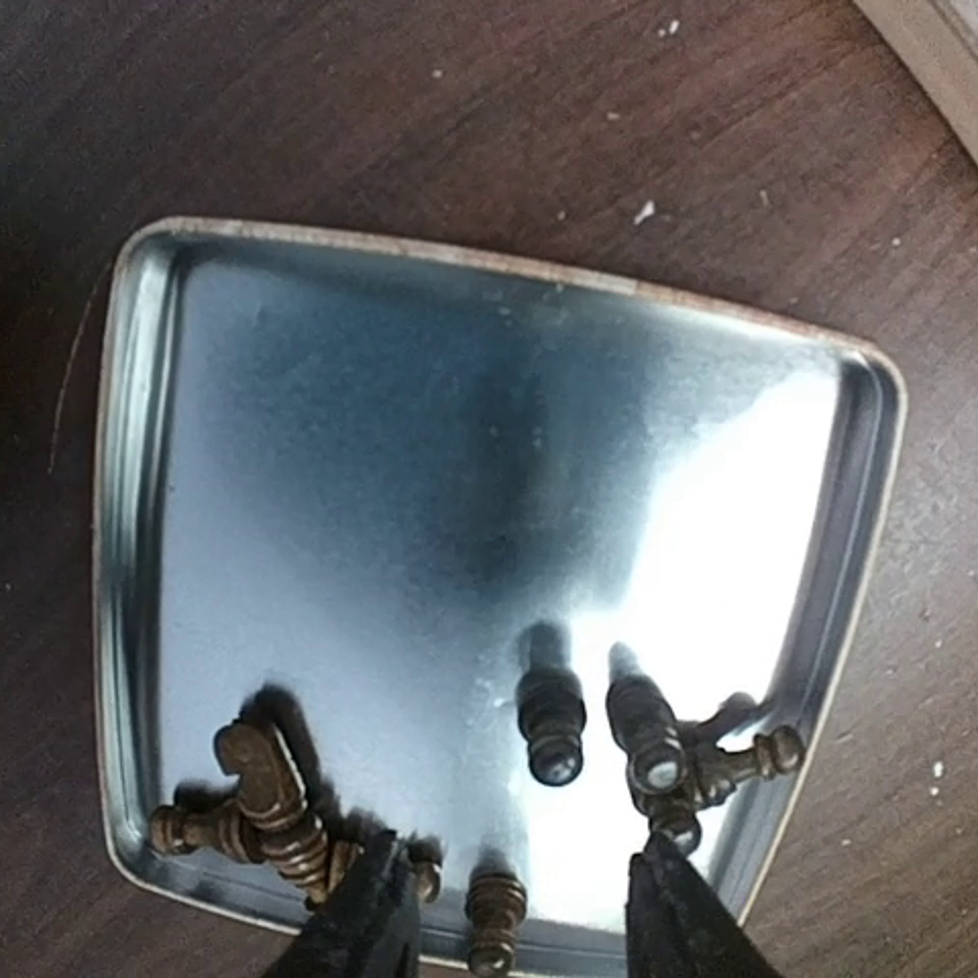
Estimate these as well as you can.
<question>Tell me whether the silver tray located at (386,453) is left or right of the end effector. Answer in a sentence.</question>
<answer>In the photo, the silver tray is found to the left of the gripper.</answer>
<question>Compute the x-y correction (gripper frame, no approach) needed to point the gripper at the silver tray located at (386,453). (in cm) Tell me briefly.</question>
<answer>Go 2.9cm left and 3.8cm up.</answer>
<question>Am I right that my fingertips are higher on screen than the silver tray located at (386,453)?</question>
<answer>No.</answer>
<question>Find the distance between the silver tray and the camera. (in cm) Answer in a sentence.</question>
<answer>In this image, the depth of the silver tray is roughly 14.3cm.</answer>
